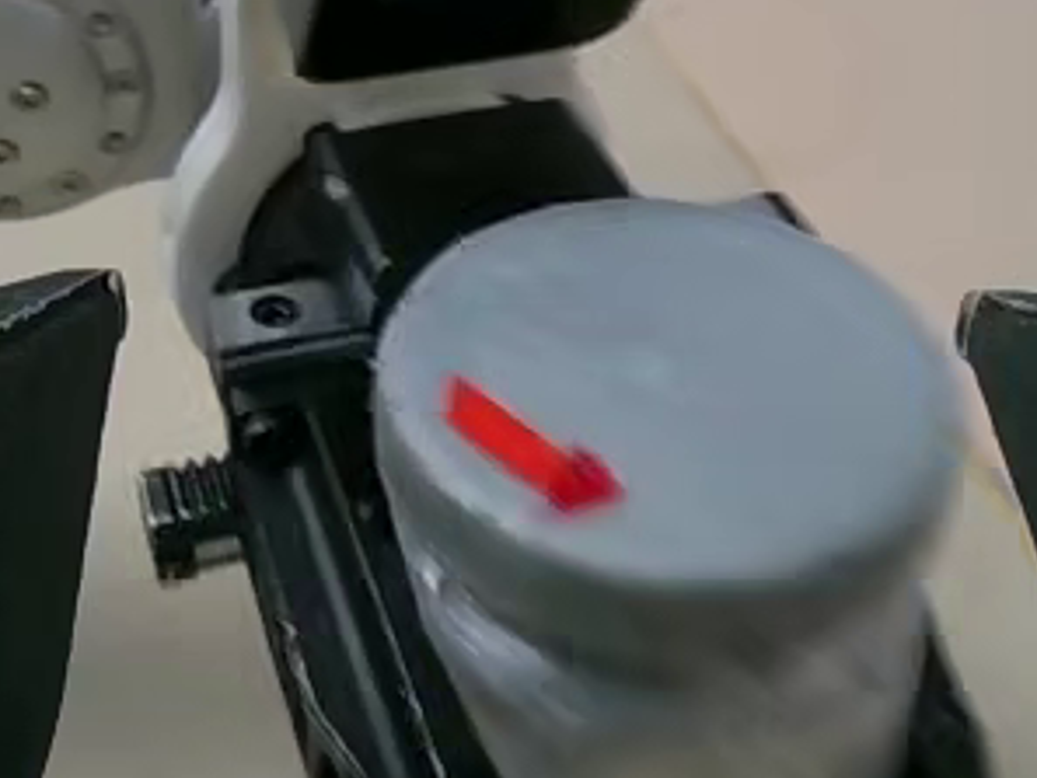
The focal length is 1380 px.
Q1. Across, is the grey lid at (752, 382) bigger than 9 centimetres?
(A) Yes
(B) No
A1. B

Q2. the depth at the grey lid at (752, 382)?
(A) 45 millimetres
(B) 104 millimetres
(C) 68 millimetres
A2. B

